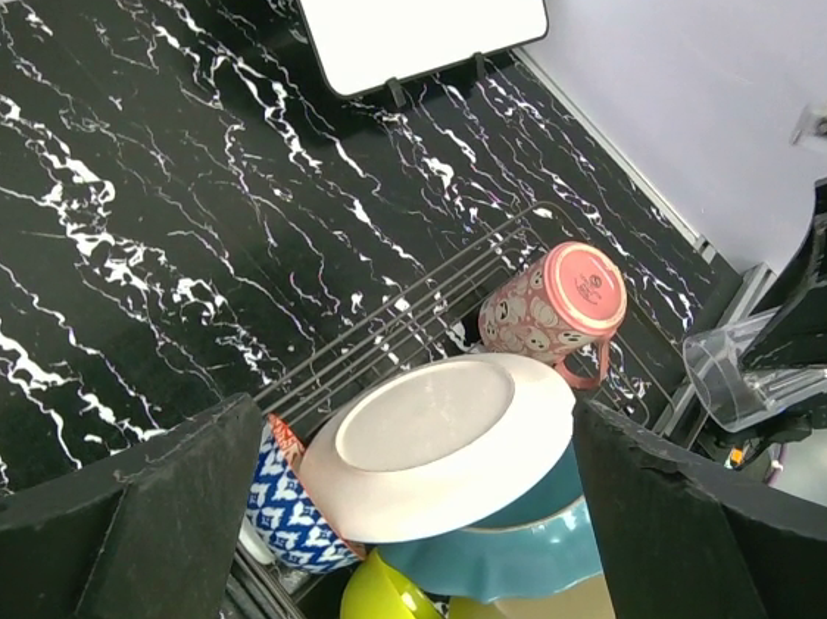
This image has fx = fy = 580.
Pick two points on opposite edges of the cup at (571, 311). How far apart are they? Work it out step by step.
True span ~ 10.7 cm
Edges: (506, 283), (615, 331)
Span in pixels = sqrt((615 - 506)**2 + (331 - 283)**2) = 119 px
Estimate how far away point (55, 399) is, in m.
0.42
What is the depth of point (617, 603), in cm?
11.8
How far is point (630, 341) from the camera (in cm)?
67.8
